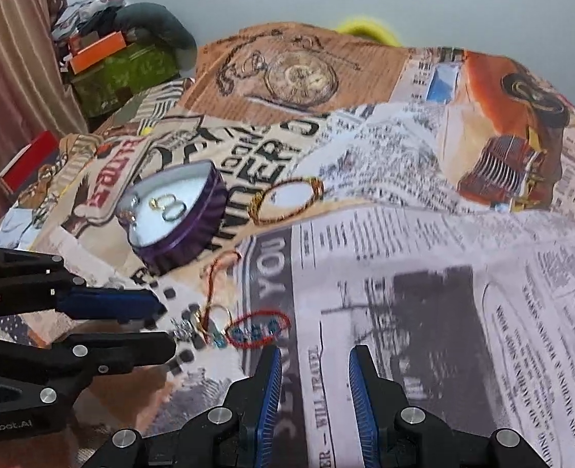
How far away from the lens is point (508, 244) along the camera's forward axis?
0.612 feet

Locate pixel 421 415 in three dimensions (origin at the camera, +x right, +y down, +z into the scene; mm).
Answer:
(35, 47, 68)

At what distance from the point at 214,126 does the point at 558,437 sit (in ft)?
1.86

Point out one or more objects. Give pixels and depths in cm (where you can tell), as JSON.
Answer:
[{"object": "beaded bracelet", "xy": [260, 331]}, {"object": "newspaper-print cloth", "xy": [449, 272], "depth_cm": 17.4}]

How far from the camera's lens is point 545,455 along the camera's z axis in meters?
0.09

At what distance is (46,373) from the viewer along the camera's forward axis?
0.09m

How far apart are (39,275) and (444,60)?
743mm

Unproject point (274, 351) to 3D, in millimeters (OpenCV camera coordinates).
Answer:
(-5, 42, 109)

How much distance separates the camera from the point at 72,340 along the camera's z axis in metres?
0.11

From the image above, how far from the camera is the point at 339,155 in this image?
0.29m

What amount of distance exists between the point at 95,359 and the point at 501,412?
202 millimetres

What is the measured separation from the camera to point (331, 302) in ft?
0.56

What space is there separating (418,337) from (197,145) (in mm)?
318

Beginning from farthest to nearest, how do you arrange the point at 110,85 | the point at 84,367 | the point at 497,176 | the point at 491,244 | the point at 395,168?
the point at 110,85, the point at 497,176, the point at 395,168, the point at 491,244, the point at 84,367

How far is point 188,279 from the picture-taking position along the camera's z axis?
0.19 metres

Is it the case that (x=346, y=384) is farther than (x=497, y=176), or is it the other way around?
(x=497, y=176)

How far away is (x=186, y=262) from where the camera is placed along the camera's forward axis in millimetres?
238

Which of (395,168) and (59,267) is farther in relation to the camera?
(395,168)
